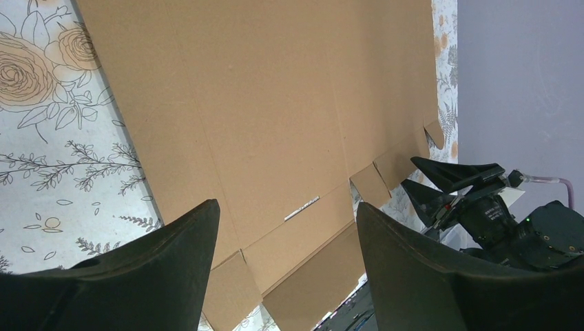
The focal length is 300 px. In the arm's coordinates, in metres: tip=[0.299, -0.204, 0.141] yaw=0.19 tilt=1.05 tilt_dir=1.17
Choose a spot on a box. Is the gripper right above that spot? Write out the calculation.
Box: pixel (274, 91)
Where the gripper would land: (180, 183)
Error right in the picture ~ 0.098 m
Error up in the picture ~ 0.086 m
Picture right, in the arm's axes = (cos(yaw), sin(yaw)) = (cos(0.19), sin(0.19)) = (0.982, 0.189)
Picture up, in the arm's axes = (-sin(yaw), cos(yaw)) = (-0.189, 0.982)
Move = error right * picture right + error up * picture up = 0.098 * (0.982, 0.189) + 0.086 * (-0.189, 0.982) = (0.080, 0.103) m
Goal = tip + move = (0.299, -0.204) + (0.080, 0.103) = (0.379, -0.101) m
Length of the move = sqrt(0.080**2 + 0.103**2) = 0.130 m
Lined up (within 0.02 m)? 0.130 >= 0.02, so no
